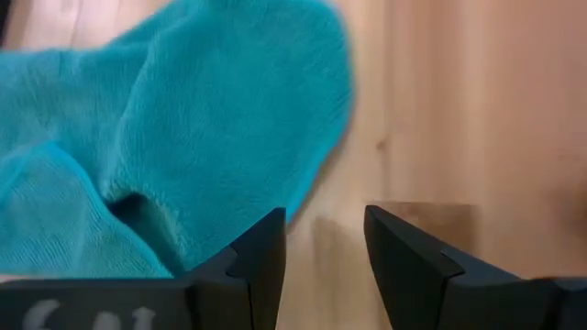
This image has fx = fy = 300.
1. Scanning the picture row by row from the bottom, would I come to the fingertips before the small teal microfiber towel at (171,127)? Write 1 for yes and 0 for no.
1
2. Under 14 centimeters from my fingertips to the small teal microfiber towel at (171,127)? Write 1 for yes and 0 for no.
1
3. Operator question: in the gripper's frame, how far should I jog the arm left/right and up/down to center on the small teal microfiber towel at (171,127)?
7.2 centimeters left, 2.4 centimeters up
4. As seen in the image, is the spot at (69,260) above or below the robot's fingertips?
below
